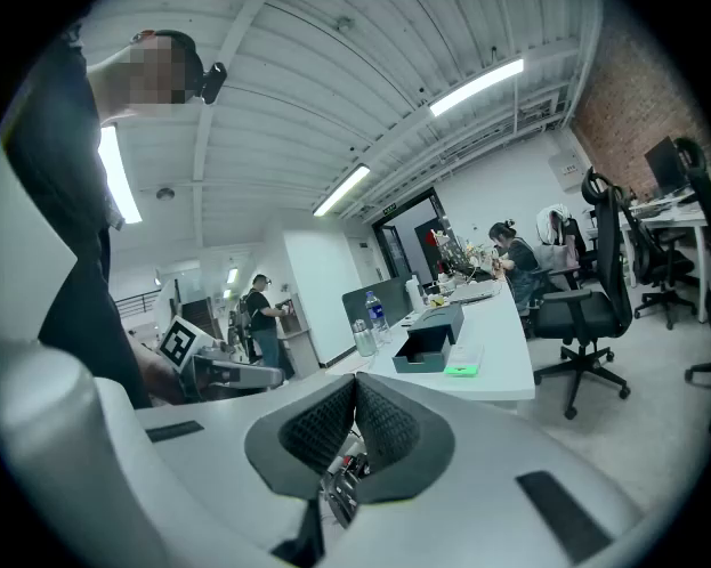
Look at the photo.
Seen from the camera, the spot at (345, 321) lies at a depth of 10 feet.
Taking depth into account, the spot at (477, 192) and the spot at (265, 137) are 12 feet apart.
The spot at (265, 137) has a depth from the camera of 5 feet.
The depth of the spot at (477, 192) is 9 feet.
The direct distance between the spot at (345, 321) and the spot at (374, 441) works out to 10 feet.
